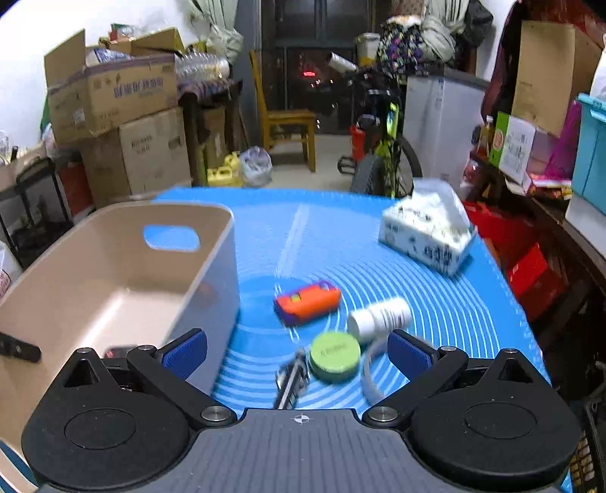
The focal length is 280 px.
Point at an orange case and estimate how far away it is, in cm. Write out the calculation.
Pixel: (308, 302)
Edges: (277, 315), (341, 293)
Size in the image = sqrt((341 - 277)^2 + (315 - 293)^2) = 68 px
Physical size ≈ 7.5 cm
Distance from the camera = focal length * physical size / size in the image = 280 * 7.5 / 68 = 30.9 cm
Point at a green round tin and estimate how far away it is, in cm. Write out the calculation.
Pixel: (335, 355)
Edges: (308, 357), (360, 357)
Size in the image = 360 - 308 = 52 px
Physical size ≈ 4.8 cm
Distance from the camera = focal length * physical size / size in the image = 280 * 4.8 / 52 = 25.8 cm
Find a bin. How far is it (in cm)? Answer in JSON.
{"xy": [114, 266], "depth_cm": 31.6}
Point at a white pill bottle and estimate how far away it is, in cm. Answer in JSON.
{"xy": [381, 321], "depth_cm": 26.5}
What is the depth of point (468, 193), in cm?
114.1
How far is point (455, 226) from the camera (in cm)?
36.4
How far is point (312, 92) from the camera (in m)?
2.660
